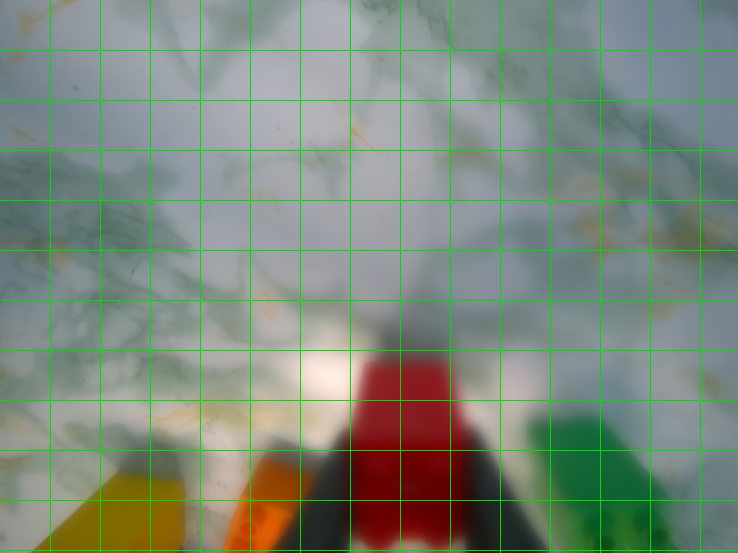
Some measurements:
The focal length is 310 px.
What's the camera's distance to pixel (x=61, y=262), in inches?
The camera is separated from pixel (x=61, y=262) by 5.4 in.
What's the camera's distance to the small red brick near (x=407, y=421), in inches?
The distance between the camera and the small red brick near (x=407, y=421) comes out to 3.4 in.
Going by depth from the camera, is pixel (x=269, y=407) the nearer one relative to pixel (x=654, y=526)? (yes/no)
No.
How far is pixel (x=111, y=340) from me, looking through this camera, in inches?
Along the camera's viewing axis, pixel (x=111, y=340) is 5.6 in out.
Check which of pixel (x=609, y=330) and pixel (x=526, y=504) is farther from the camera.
Between pixel (x=609, y=330) and pixel (x=526, y=504), the object deeper in the scene is pixel (x=526, y=504).
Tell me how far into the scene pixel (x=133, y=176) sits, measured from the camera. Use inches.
Pixel (x=133, y=176) lies at roughly 4.9 in from the camera.
